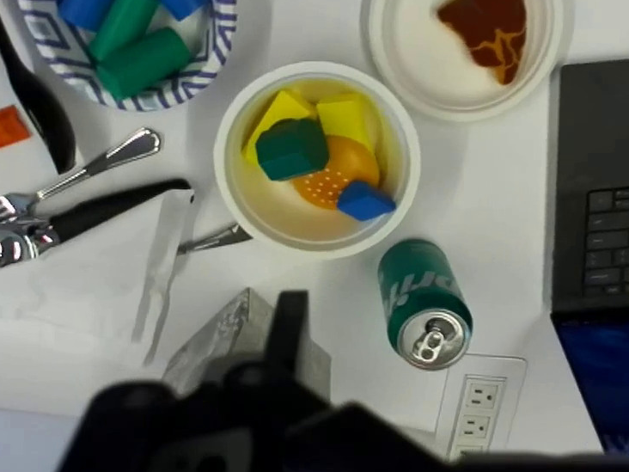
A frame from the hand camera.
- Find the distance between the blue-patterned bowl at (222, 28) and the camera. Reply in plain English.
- The blue-patterned bowl at (222, 28) sits about 46.2 cm away.
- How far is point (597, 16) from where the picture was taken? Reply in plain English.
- 49.2 cm.
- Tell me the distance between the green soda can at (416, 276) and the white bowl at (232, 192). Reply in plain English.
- I get 16.0 cm.
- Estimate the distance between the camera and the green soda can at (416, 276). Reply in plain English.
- Looks like 50.4 cm.
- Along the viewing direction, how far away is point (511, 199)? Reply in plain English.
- About 55.4 cm.
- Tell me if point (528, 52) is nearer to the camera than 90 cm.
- yes
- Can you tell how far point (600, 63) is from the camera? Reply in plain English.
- Depth: 49.9 cm.
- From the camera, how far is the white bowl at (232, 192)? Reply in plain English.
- About 49.2 cm from the camera.
